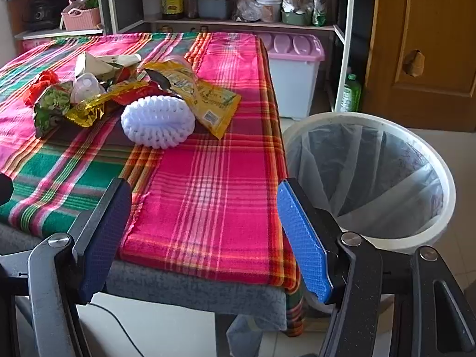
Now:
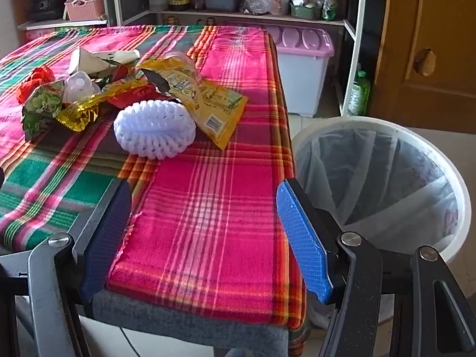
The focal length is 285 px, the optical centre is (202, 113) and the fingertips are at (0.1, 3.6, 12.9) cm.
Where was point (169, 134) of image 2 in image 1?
[171, 125]
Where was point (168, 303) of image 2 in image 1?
[176, 268]
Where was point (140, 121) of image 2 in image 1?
[145, 114]
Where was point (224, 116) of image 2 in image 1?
[220, 111]
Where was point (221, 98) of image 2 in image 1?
[216, 96]
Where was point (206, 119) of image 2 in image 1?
[204, 114]
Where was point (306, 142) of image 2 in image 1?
[296, 137]
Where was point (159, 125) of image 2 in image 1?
[162, 118]
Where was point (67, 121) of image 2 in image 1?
[75, 118]
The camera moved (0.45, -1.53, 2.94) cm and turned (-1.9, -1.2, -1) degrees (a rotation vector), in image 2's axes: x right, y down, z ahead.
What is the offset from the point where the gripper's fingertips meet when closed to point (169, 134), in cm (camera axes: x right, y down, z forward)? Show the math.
In image 1: (171, 125)
Lens distortion: small
With the camera's turn undone = (171, 125) rotated by (1.9, 1.2, 1) degrees = (177, 115)
Disparity in y = 115 - 134 = -19 px
Pixels from centre = 115 - 113 = 2 px
Depth = (focal length · move down - pixels from centre · move ahead) / disparity = (285 · (-1.53) - 2 · 2.94) / (-19) = (-436.05 - 5.88) / (-19) = -441.93 / (-19) = 23.3 cm
Right of the camera = (x - centre x) · depth / focal length = (169 - 202) · 23.3 / 285 = -2.7 cm
Down from the camera = (y - centre y) · depth / focal length = (134 - 113) · 23.3 / 285 = 1.7 cm
From the fingertips = (right, down, depth) - fingertips = (-2.7, 1.7, 23.3) - (0.1, 3.6, 12.9) = (-2.8, -1.9, 10.4) cm
Is that point where the fingertips would close? no
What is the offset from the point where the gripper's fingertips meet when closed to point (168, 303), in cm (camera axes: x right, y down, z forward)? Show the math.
In image 1: (176, 268)
Lens distortion: too large to triangulate
Depth ≈ 13.4 cm
Right of the camera ≈ -1.9 cm
Down from the camera ≈ 10.8 cm
From the fingertips = (right, down, depth) - fingertips = (-1.9, 10.8, 13.4) - (0.1, 3.6, 12.9) = (-2.0, 7.2, 0.5) cm
Is that point where the fingertips would close? no
